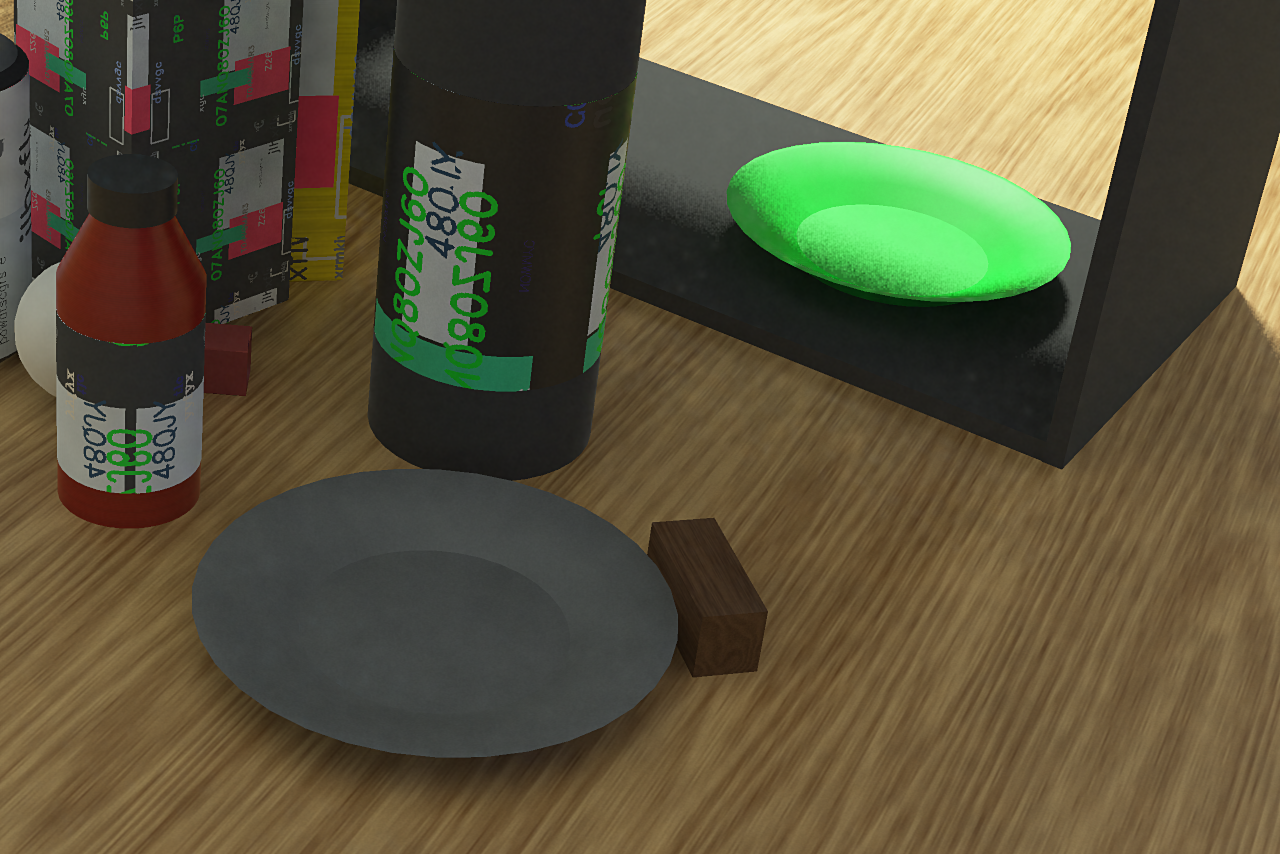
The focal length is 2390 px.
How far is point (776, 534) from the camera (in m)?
0.897
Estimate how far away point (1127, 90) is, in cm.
131.7
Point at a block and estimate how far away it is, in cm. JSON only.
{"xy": [227, 359], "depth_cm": 92.5}
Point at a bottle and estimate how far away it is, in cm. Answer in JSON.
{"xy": [130, 352], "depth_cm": 81.2}
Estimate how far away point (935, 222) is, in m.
1.114
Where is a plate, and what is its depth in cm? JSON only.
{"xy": [898, 223], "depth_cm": 110.8}
